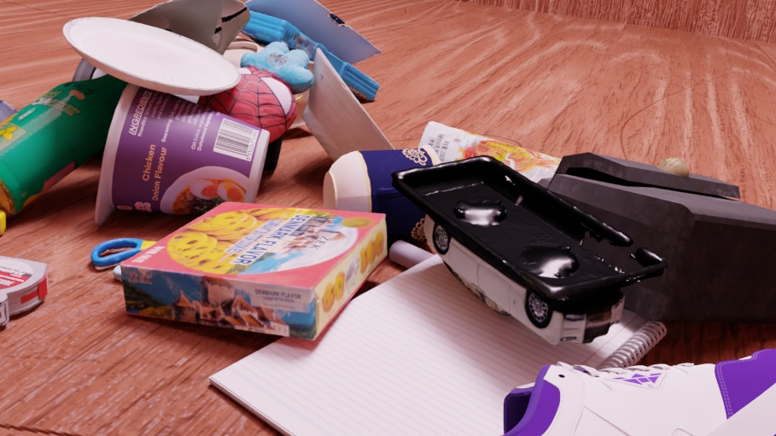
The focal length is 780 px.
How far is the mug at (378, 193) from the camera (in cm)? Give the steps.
Opposite edges: (332, 163), (438, 163)
True size ~ 8.9 cm
Apparent size = 438 - 332 = 106 px
Distance from the camera = focal length * true size / apparent size = 780 * 8.9 / 106 = 65.5 cm
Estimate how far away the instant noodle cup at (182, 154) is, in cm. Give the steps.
Opposite edges: (103, 152), (267, 152)
True size ~ 14.4 cm
Apparent size = 267 - 103 = 164 px
Distance from the camera = focal length * true size / apparent size = 780 * 14.4 / 164 = 68.5 cm
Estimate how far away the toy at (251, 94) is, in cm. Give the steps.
Opposite edges: (283, 42), (241, 121)
True size ~ 8.8 cm
Apparent size = sqrt((283 - 241)**2 + (121 - 42)**2) = 89 px
Distance from the camera = focal length * true size / apparent size = 780 * 8.8 / 89 = 77.1 cm
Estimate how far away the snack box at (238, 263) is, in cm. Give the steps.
Opposite edges: (125, 261), (366, 280)
True size ~ 17.5 cm
Apparent size = sqrt((366 - 125)**2 + (280 - 261)**2) = 242 px
Distance from the camera = focal length * true size / apparent size = 780 * 17.5 / 242 = 56.4 cm
